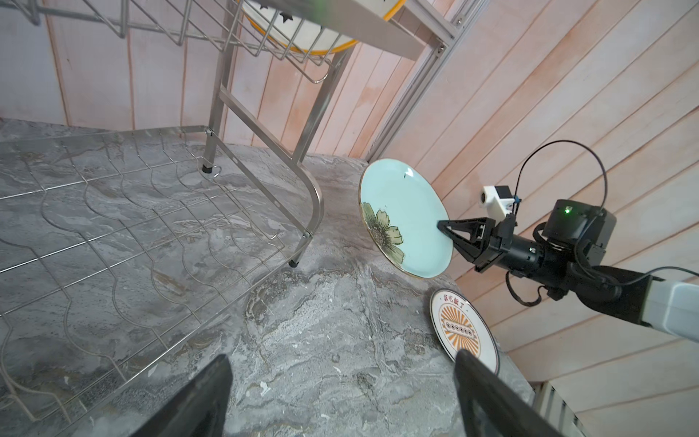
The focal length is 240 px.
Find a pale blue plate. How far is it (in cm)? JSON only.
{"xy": [401, 208], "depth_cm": 42.0}
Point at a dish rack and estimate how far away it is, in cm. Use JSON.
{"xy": [144, 202], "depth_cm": 34.8}
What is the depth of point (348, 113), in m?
0.64
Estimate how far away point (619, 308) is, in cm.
29.1
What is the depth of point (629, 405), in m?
0.47
